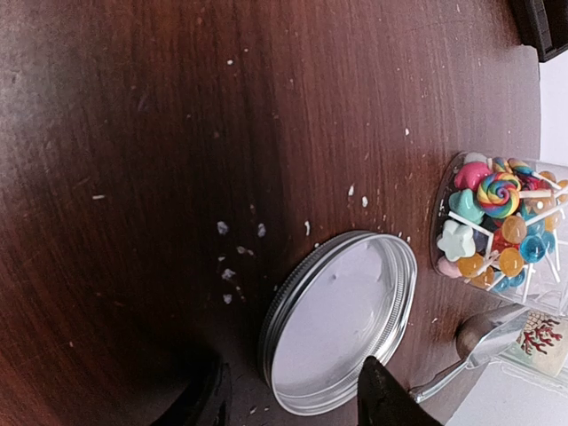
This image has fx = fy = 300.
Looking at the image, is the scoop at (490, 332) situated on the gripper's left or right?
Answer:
Right.
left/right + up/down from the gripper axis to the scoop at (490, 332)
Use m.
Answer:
0.178 m to the right, 0.097 m down.
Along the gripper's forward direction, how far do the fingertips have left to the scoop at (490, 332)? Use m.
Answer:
0.089 m.
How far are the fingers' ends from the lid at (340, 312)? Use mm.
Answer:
39 mm.
